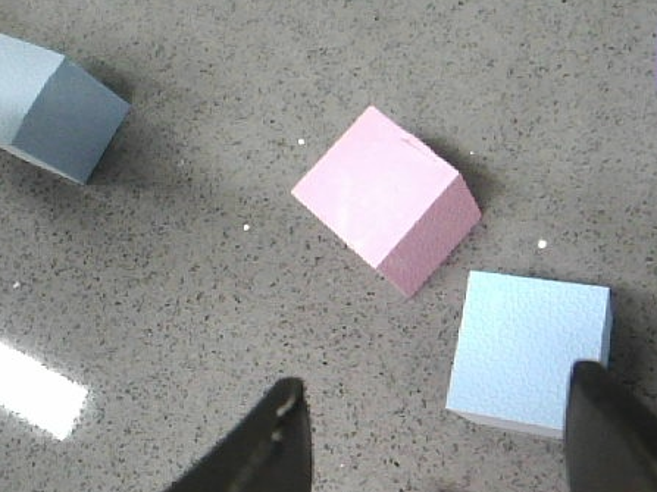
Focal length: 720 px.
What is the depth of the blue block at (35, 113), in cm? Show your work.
Actual size ≈ 6.2 cm
Edges: (12, 153), (68, 59)
Size in the image = sqrt((68 - 12)^2 + (153 - 59)^2) = 109 px
Distance from the camera = focal length * actual size / size in the image = 720 * 6.2 / 109 = 41.0 cm
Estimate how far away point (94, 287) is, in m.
0.435
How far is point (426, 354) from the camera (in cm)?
36.9
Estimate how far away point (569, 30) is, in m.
0.415
